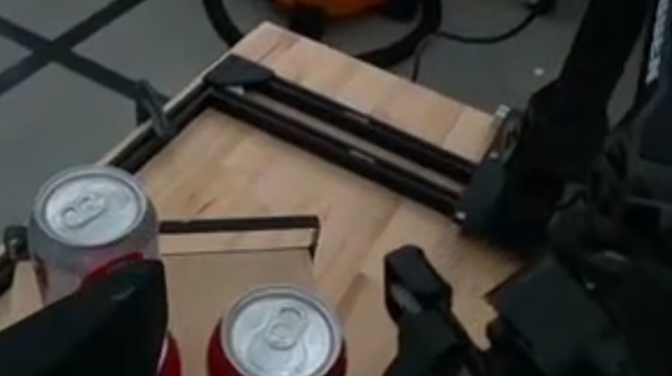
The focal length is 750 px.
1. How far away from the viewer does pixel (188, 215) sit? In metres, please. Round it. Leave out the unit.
0.74
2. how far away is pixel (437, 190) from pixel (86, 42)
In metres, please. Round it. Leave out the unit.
1.73
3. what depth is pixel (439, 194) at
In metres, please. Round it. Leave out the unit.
0.78
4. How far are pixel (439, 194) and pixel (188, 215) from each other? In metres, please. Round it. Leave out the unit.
0.26
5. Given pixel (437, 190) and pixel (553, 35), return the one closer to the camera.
pixel (437, 190)
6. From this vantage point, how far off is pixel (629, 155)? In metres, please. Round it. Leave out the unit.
0.38
